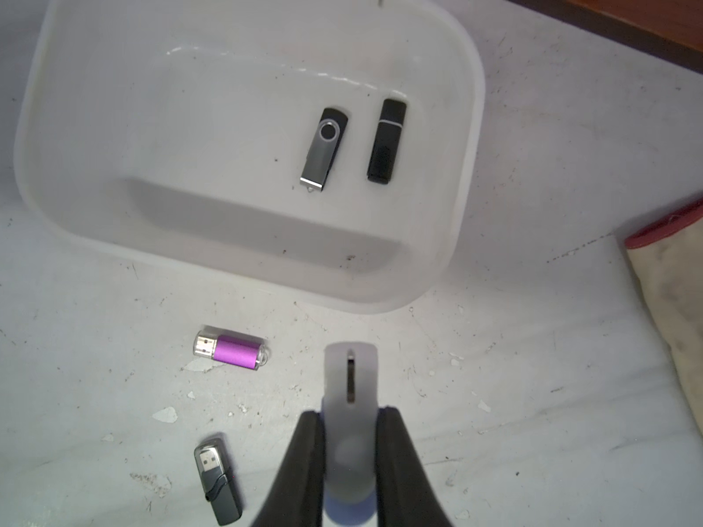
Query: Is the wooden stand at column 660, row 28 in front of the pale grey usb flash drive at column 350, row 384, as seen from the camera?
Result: no
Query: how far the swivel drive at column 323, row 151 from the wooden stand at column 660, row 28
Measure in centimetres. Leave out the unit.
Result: 25.1
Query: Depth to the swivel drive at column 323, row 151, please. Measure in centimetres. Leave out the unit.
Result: 21.2
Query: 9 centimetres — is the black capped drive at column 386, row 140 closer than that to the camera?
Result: no
